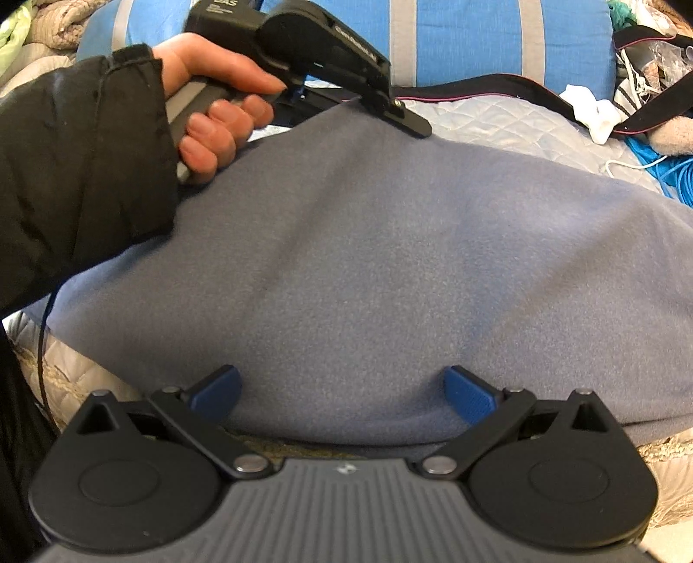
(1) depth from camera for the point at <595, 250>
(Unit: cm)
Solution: about 12.8 cm
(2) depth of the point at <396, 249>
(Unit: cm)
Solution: about 14.7 cm
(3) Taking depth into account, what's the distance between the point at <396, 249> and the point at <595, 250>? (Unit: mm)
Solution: about 107 mm
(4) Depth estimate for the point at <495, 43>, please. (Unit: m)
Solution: about 0.355 m
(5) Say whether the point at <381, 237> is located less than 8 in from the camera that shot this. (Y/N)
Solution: Y
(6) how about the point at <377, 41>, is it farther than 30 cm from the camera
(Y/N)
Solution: Y
